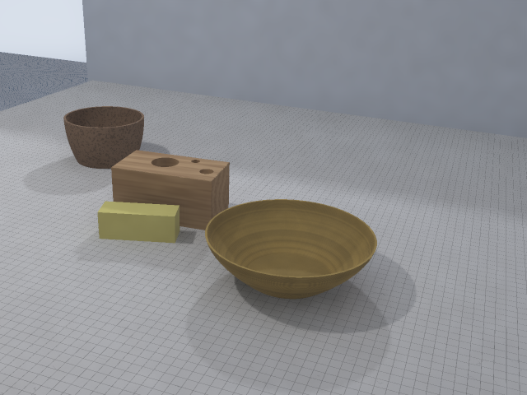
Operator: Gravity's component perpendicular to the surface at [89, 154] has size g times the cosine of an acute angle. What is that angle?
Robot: 75°
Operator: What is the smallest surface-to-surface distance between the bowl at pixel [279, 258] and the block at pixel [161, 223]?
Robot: 52 mm
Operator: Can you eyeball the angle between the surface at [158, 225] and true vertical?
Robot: 0°
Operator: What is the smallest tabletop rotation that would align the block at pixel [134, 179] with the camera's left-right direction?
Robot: 15°
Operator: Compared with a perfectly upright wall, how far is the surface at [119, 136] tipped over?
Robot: 5°
